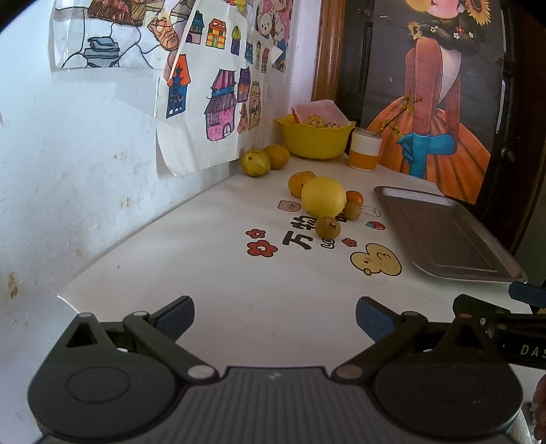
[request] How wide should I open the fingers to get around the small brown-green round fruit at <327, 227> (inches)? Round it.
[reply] 1
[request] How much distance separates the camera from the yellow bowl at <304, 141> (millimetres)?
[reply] 589
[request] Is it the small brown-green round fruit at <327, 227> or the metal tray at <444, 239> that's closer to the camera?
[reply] small brown-green round fruit
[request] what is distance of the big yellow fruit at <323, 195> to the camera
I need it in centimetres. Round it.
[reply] 31
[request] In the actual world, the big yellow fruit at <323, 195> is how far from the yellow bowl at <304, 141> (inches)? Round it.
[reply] 13
